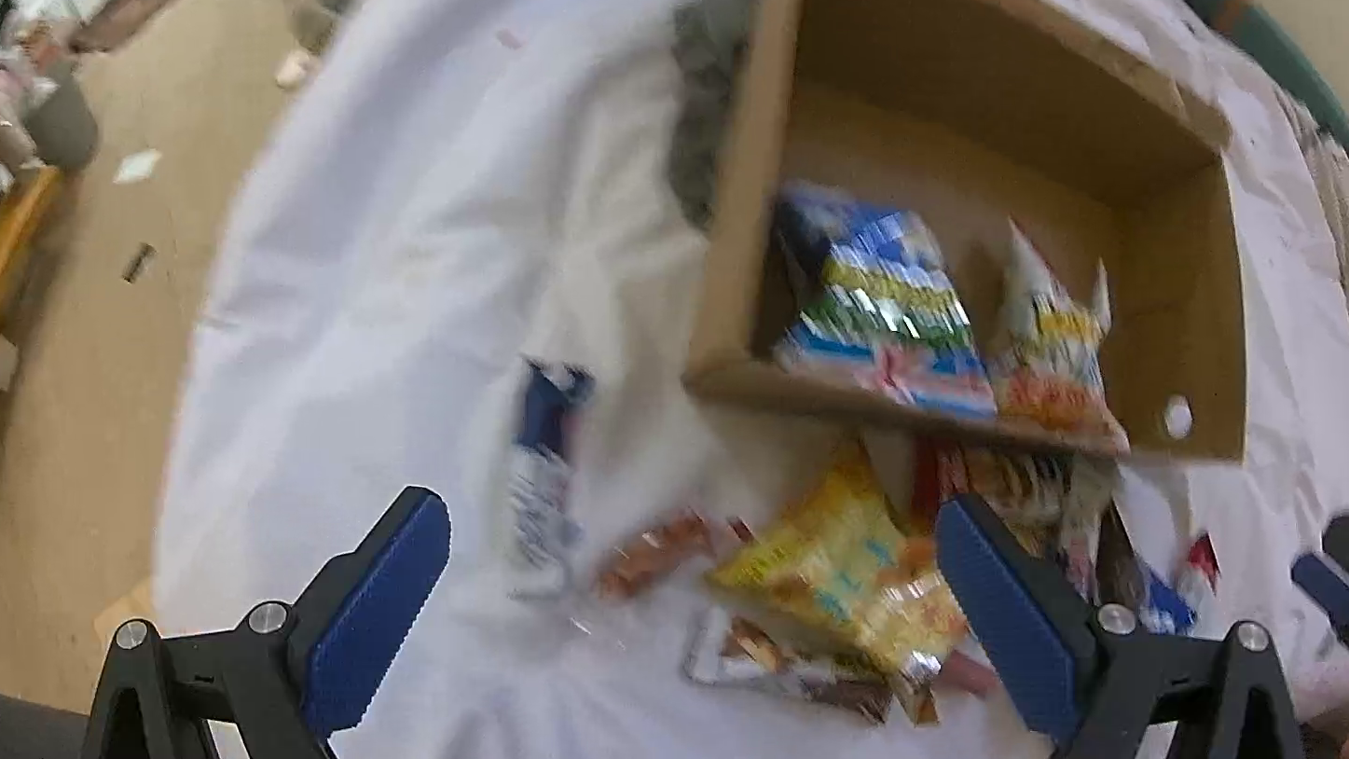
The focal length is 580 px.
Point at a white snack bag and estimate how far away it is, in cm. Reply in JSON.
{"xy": [1050, 347], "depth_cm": 22.5}
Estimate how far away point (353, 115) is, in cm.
25.0
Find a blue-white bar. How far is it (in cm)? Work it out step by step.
Position in the image: (543, 478)
Opposite edges: (509, 478), (570, 484)
Apparent span = √((570 − 509)² + (484 − 478)²) = 61 px
Real span ≈ 2.3 cm
Depth = focal length × real span / apparent span = 580 × 2.3 / 61 = 21.9 cm
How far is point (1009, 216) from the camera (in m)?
0.292
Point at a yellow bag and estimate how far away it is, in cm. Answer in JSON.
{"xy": [828, 561], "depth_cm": 18.2}
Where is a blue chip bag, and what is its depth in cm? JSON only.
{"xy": [884, 301], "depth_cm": 20.7}
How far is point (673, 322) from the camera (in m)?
0.253
